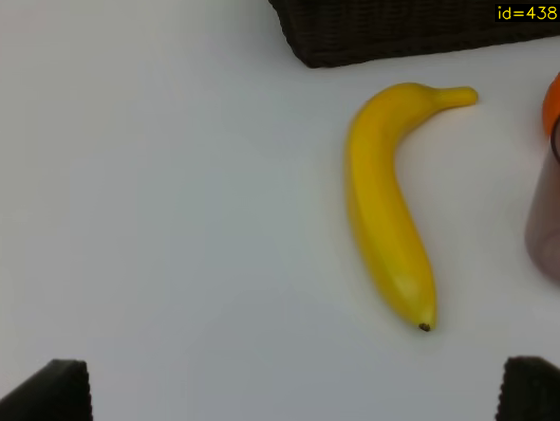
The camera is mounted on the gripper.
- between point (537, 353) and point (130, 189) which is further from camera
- Point (130, 189)
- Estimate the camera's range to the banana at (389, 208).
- Roughly 39.9cm
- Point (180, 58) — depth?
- Roughly 54.9cm
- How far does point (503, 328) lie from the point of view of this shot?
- Roughly 37.6cm
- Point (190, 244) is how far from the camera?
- Roughly 43.5cm
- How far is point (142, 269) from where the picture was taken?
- Roughly 42.8cm
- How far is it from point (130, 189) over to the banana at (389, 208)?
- Roughly 19.2cm
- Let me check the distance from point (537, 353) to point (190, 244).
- Roughly 22.4cm
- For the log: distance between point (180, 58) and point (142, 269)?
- Roughly 20.7cm
